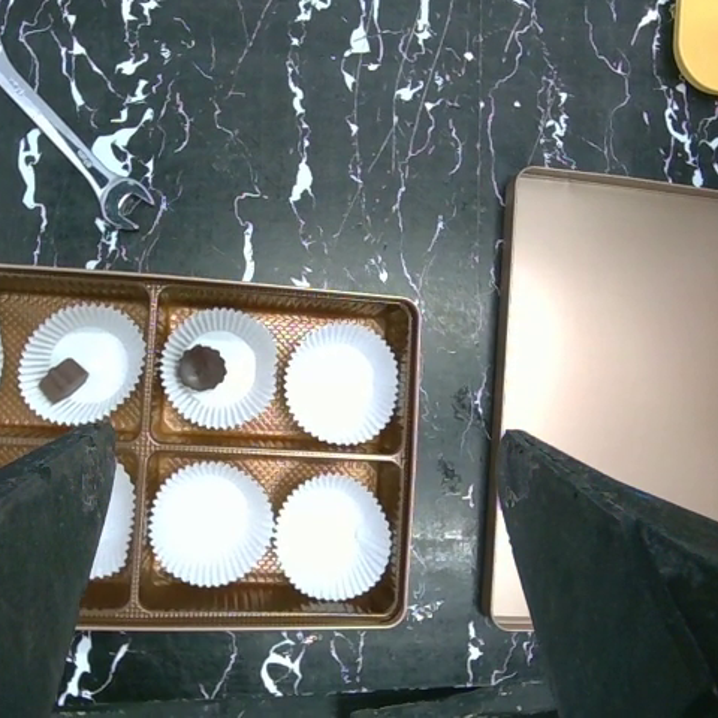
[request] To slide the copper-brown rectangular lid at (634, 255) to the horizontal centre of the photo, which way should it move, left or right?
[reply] left
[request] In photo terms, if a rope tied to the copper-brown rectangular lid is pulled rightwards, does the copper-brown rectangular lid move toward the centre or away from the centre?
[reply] away from the centre
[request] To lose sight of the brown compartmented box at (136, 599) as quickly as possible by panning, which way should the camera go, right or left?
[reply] right
